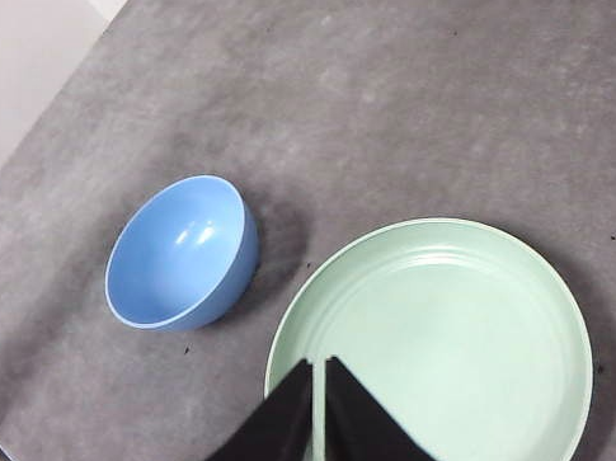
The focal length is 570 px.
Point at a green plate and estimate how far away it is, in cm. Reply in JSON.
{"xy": [459, 343], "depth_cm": 36.0}
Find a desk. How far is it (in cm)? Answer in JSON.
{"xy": [433, 78], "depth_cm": 48.5}
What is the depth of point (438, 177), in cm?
43.3
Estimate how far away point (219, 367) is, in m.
0.439
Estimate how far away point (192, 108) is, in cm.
63.7
